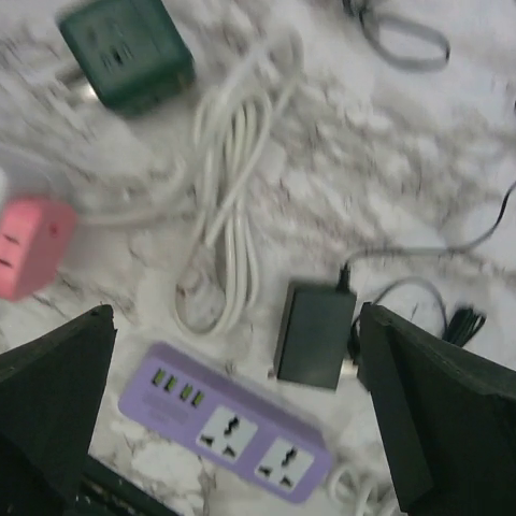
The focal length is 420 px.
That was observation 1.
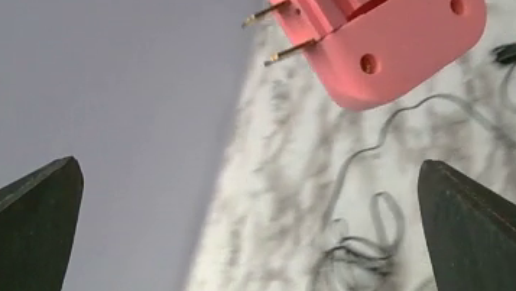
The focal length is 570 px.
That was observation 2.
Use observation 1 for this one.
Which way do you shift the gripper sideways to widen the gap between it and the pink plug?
Right
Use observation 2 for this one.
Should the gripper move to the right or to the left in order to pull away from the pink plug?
Left
